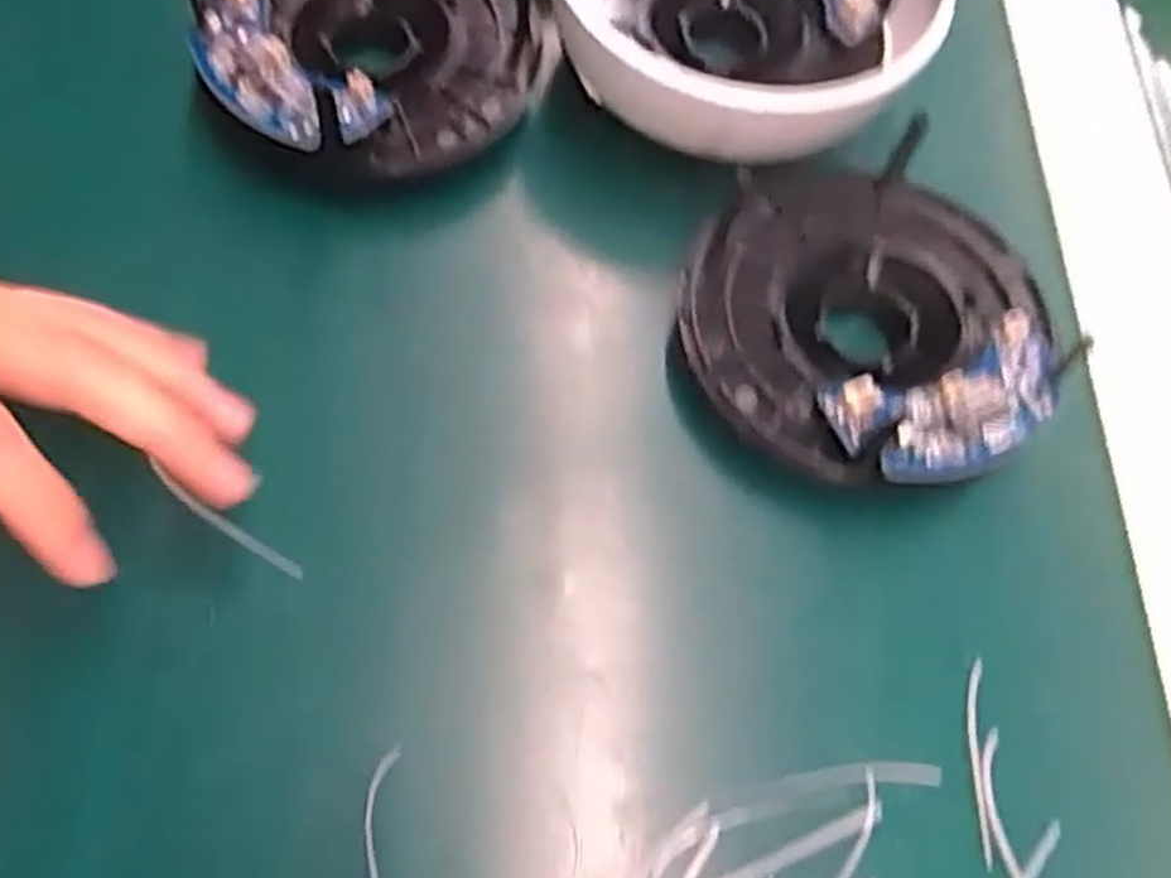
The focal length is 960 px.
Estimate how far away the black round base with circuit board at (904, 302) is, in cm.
25.9
